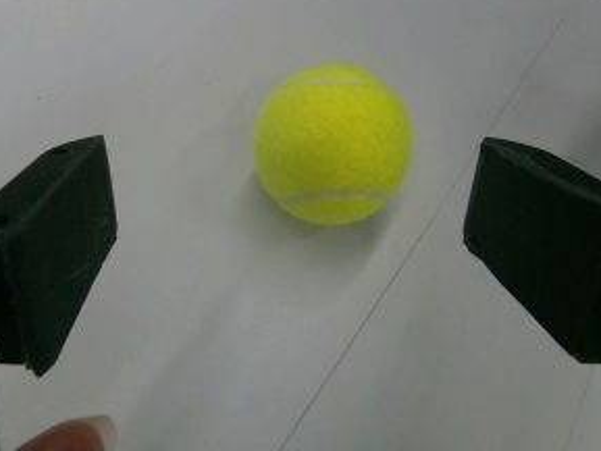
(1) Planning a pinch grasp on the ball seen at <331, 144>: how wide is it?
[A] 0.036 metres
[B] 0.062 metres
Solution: B
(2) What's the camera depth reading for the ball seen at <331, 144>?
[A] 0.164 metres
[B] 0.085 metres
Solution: A
